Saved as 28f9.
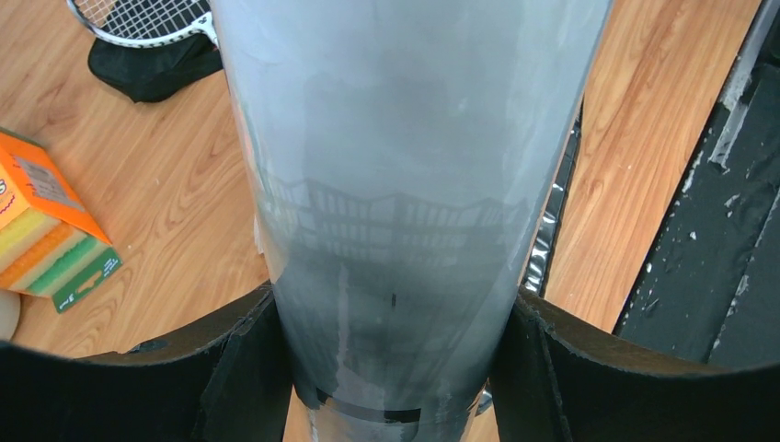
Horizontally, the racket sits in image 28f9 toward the left.
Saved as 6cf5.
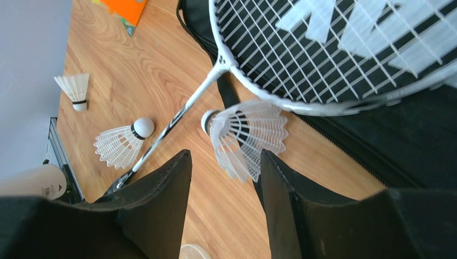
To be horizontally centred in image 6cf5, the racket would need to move left.
